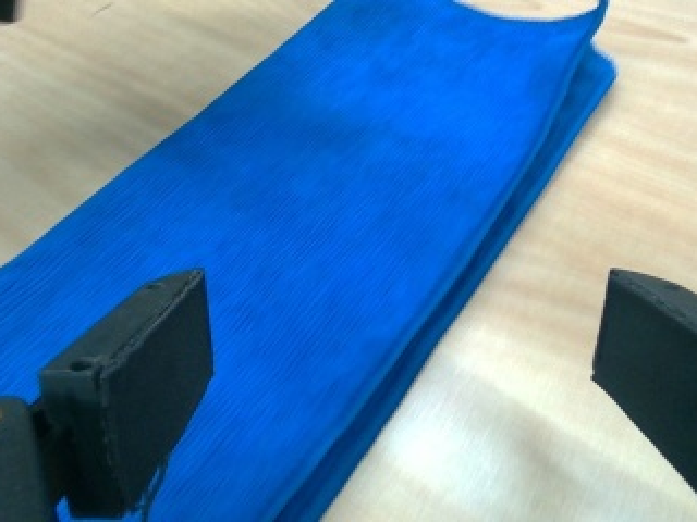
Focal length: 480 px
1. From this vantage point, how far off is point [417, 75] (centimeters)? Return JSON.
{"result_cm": 22.1}
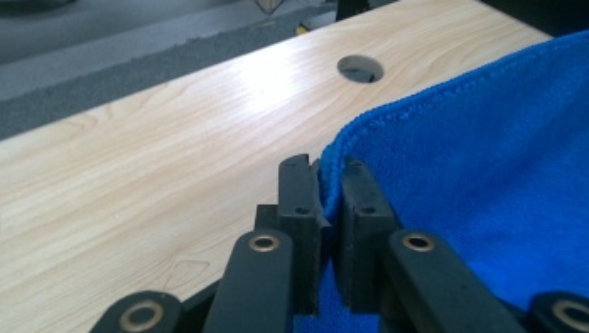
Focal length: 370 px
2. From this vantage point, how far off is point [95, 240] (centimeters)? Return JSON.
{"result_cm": 24.1}
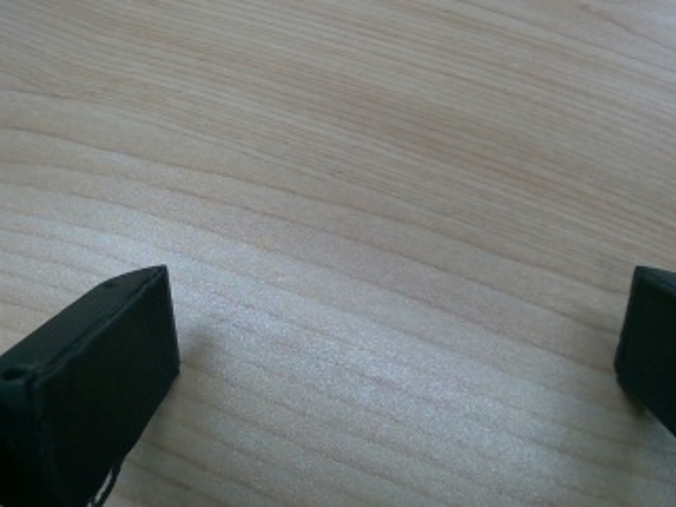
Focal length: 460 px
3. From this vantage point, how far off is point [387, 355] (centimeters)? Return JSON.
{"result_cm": 9.8}
